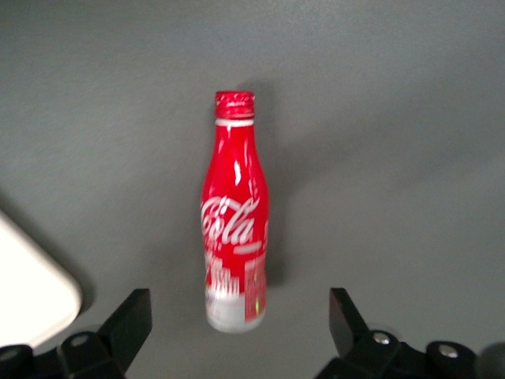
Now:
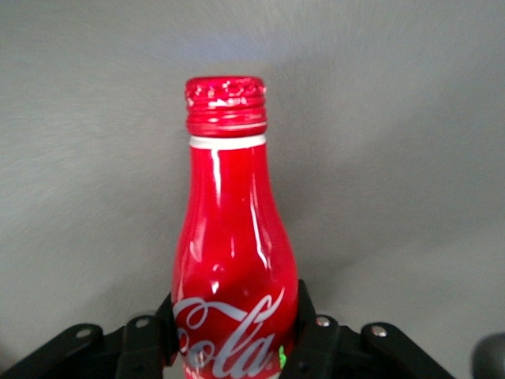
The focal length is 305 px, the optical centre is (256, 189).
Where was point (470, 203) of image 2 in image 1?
[386, 159]
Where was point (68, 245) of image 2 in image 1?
[121, 192]
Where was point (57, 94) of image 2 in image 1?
[116, 94]
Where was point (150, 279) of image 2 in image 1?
[175, 214]
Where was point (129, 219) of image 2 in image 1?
[161, 174]
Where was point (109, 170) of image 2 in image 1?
[148, 142]
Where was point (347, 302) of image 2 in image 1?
[307, 229]
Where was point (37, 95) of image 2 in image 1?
[104, 95]
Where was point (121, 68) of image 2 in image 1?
[155, 76]
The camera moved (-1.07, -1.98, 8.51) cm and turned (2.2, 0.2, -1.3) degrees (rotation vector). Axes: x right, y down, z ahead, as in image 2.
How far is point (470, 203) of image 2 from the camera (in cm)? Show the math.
Same point in image 1: (386, 159)
Lens distortion: small
With the camera's turn undone = (386, 159) rotated by (-2.2, -0.2, 1.3) degrees = (385, 174)
Shift in x = 385 − 470 = -85 px
Pixels from centre = 385 − 256 = 129 px
Depth = (focal length × move right − pixels from centre × move ahead) / shift = (305 × (-1.07) − 129 × 8.51) / (-85) = (-326.35 − 1097.79) / (-85) = -1424.14 / (-85) = 16.8 cm
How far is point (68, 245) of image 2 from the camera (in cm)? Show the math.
Same point in image 1: (121, 192)
Lens distortion: small
With the camera's turn undone = (121, 192) rotated by (-2.2, -0.2, 1.3) degrees = (119, 201)
Shift in x = 119 − 68 = 51 px
Pixels from centre = 119 − 256 = -137 px
Depth = (focal length × move right − pixels from centre × move ahead) / shift = (305 × (-1.07) − (-137) × 8.51) / 51 = (-326.35 − (-1165.87)) / 51 = 839.52 / 51 = 16.5 cm
